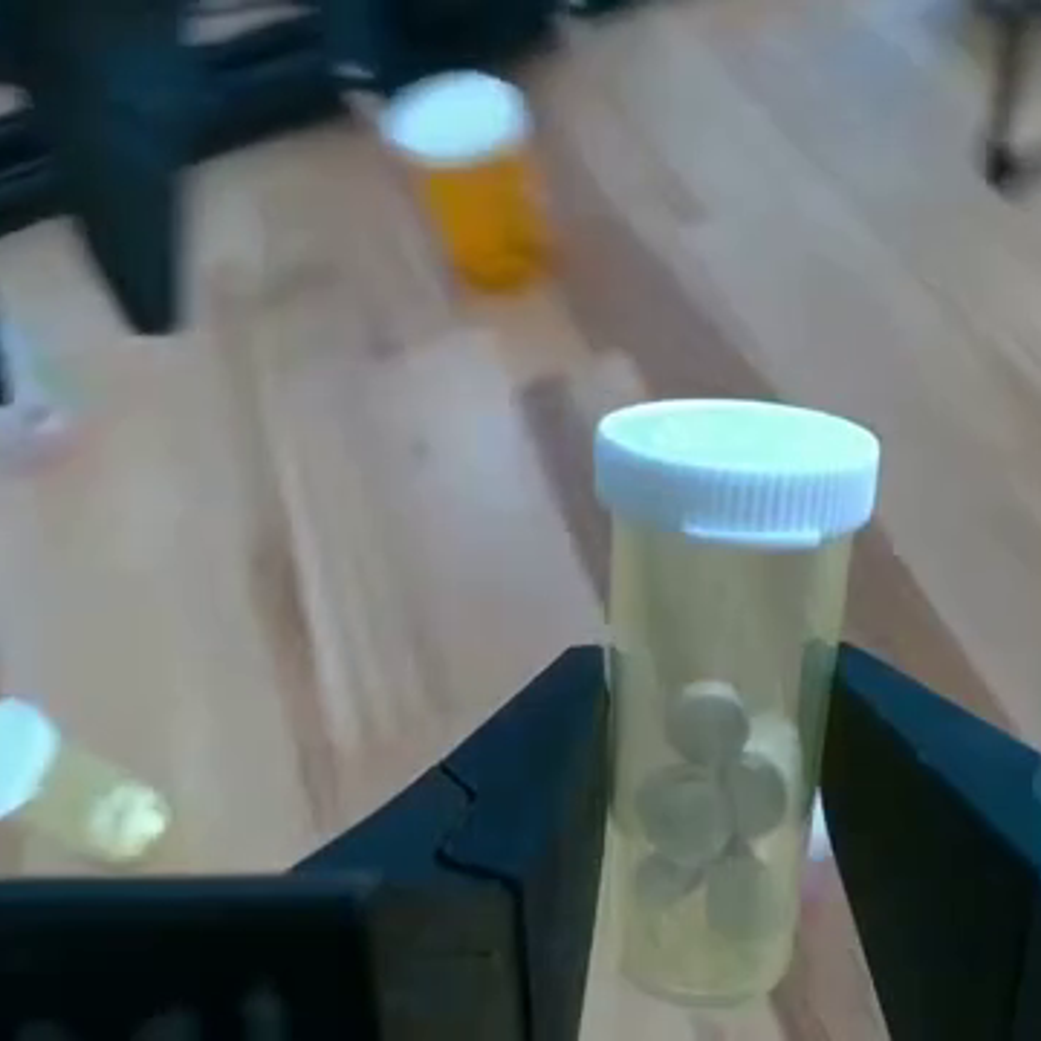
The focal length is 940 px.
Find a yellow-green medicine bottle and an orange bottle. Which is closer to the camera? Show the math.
Yellow-green medicine bottle: at (735, 478), depth ≈ 8.3 cm
Orange bottle: at (458, 125), depth ≈ 32.6 cm
Compare the depths: 8.3 < 32.6
Closer: yellow-green medicine bottle
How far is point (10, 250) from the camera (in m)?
0.44
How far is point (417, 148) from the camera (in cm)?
32.3
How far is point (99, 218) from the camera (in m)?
0.16
